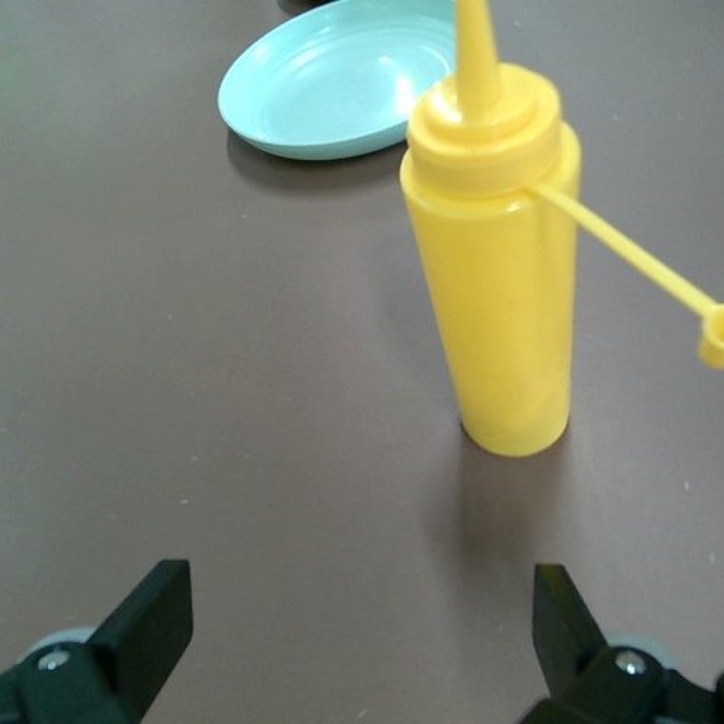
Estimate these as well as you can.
Which side of the fingers is the bottle at (x=487, y=136) on, and how far over?
A) left: 29 millimeters
B) right: 29 millimeters
B) right: 29 millimeters
How much do the fingers need to go left or right to get in line with the mint green plate at (x=328, y=89)?
A) left: 45 millimeters
B) right: 45 millimeters
A) left: 45 millimeters
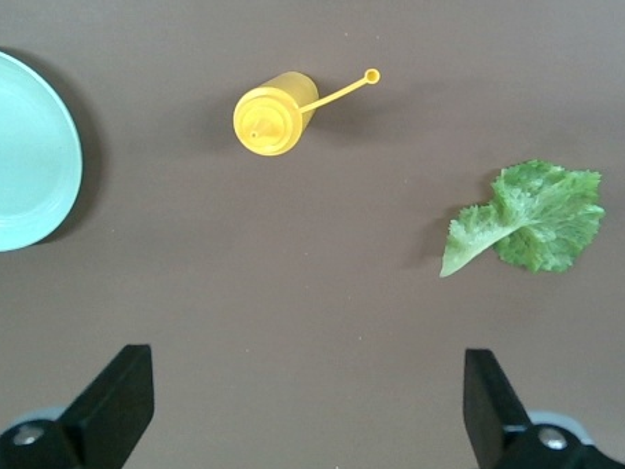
Which side of the fingers is the leaf at (x=541, y=216) on, and how far over?
A) left: 196 millimeters
B) right: 196 millimeters
B) right: 196 millimeters
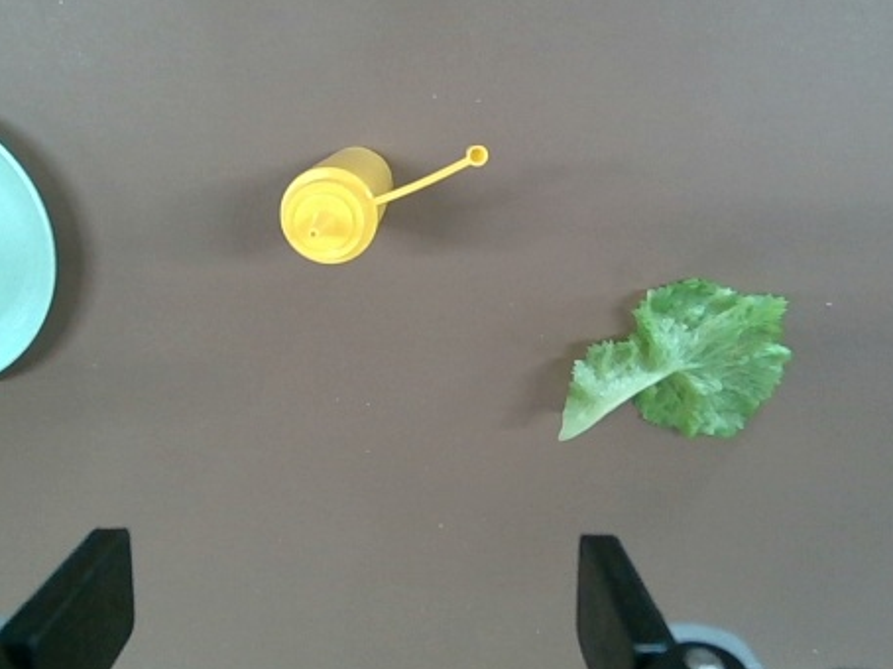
Which side of the fingers is the leaf at (x=703, y=359) on, and how far over?
A) left: 209 millimeters
B) right: 209 millimeters
B) right: 209 millimeters
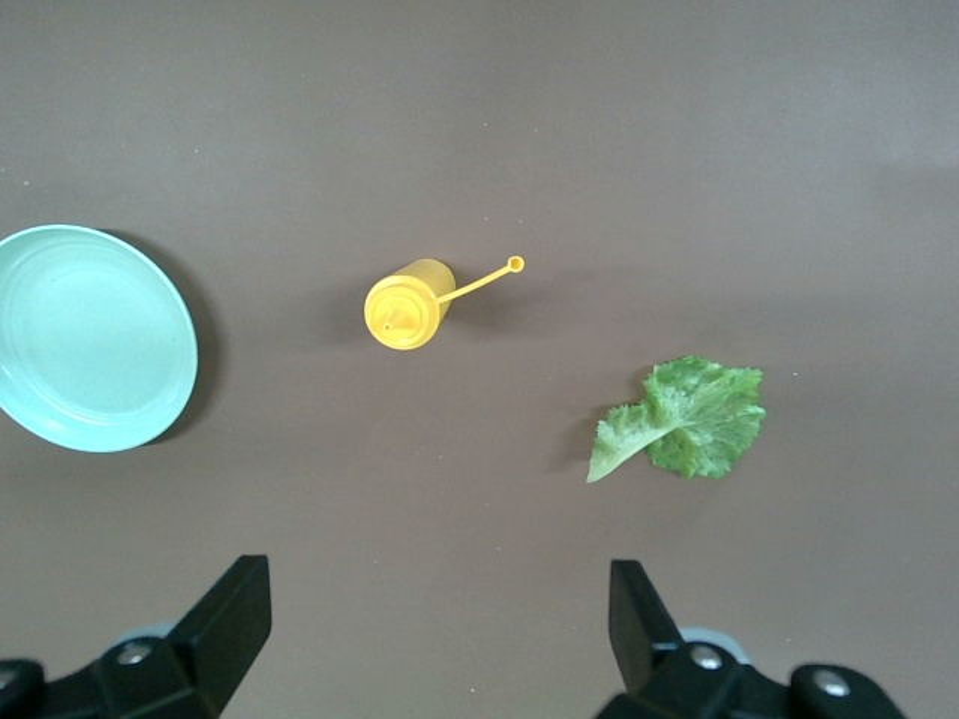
Which side of the fingers is the leaf at (x=694, y=426) on, and how far over?
A) right: 197 millimeters
B) left: 197 millimeters
A) right: 197 millimeters
